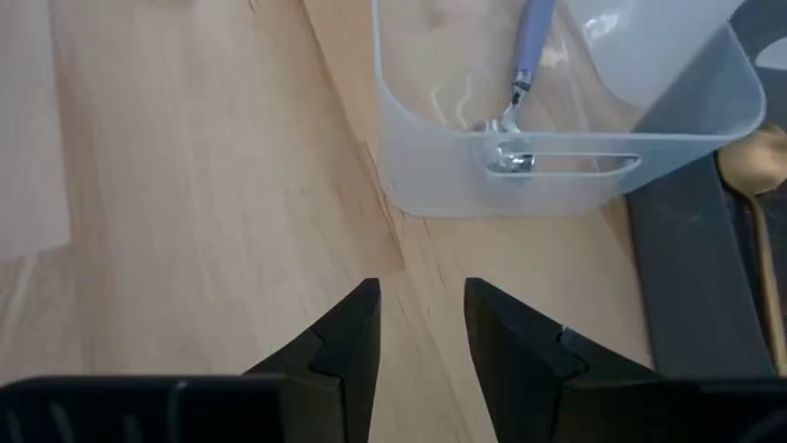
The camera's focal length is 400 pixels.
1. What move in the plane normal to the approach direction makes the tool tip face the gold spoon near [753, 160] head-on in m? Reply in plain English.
That's 0.184 m to the right and 0.013 m up.
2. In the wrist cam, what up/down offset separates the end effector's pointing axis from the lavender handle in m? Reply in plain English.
0.071 m up.
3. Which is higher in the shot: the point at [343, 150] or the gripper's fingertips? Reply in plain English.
In the shot, the point at [343, 150] appears higher than the gripper's fingertips.
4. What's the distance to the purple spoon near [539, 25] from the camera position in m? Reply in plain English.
Somewhere near 0.251 m.
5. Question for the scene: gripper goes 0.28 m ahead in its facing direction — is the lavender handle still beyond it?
Nope
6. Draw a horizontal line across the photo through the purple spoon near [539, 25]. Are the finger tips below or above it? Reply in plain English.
In the photo, the finger tips are below the purple spoon near [539, 25].
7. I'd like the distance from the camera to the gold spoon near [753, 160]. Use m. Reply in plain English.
Roughly 0.212 m.
